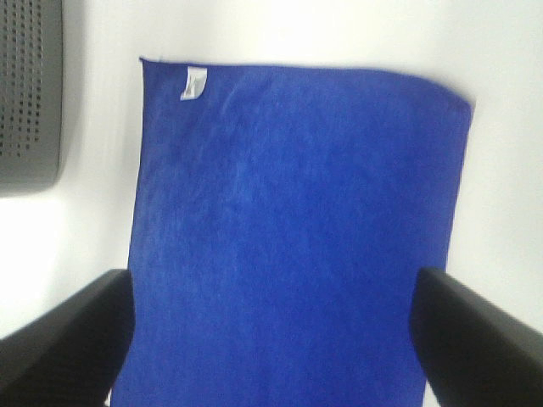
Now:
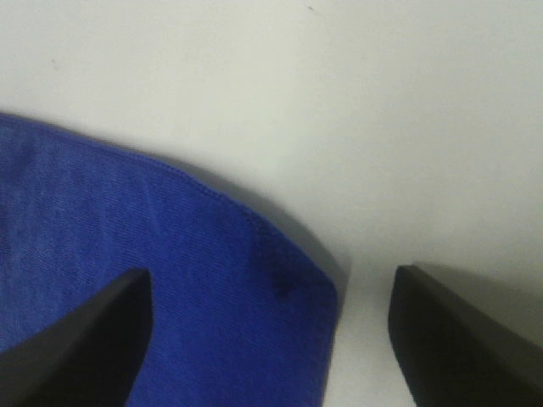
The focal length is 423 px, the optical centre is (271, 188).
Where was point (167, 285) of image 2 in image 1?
[371, 133]
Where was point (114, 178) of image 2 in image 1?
[332, 86]
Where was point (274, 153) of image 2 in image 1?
[431, 57]
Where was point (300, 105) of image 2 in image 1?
[445, 32]
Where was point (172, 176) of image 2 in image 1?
[372, 77]
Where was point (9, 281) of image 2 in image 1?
[252, 159]
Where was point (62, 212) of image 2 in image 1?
[293, 112]
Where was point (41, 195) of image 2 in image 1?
[277, 105]
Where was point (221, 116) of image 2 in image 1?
[399, 44]
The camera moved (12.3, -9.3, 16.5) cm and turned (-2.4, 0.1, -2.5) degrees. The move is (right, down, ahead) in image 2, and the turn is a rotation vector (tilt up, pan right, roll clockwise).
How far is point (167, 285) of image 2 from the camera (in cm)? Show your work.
Same point in image 1: (371, 133)
Lens distortion: small
With the camera's turn undone = (371, 133) rotated by (2.4, -0.1, 2.5) degrees = (374, 119)
Shift in x = 374 - 167 = 207 px
Pixels from centre = 374 - 271 = 103 px
Depth = (focal length * move right - pixels from centre * move ahead) / shift = (423 * 12.3 - 103 * 16.5) / 207 = (5202.9 - 1699.5) / 207 = 3503.4 / 207 = 16.9 cm
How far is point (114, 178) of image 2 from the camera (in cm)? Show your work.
Same point in image 1: (332, 86)
Lens distortion: small
With the camera's turn undone = (332, 86) rotated by (2.4, -0.1, 2.5) degrees = (337, 70)
Shift in x = 337 - 114 = 223 px
Pixels from centre = 337 - 271 = 66 px
Depth = (focal length * move right - pixels from centre * move ahead) / shift = (423 * 12.3 - 66 * 16.5) / 223 = (5202.9 - 1089) / 223 = 4113.9 / 223 = 18.4 cm
